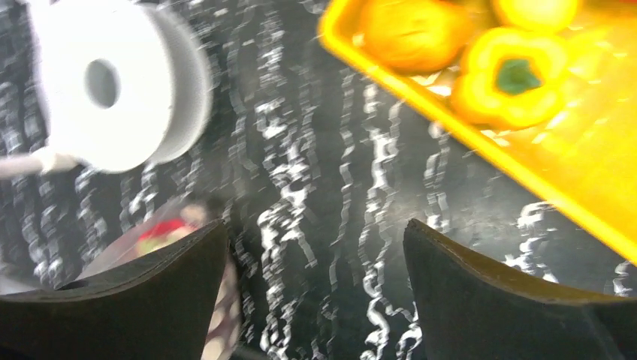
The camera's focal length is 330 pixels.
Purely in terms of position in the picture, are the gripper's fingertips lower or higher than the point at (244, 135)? Lower.
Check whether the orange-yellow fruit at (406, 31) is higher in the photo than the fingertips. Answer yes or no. Yes.
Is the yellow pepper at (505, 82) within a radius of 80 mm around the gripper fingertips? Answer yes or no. No.
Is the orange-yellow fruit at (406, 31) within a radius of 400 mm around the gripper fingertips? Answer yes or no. Yes.
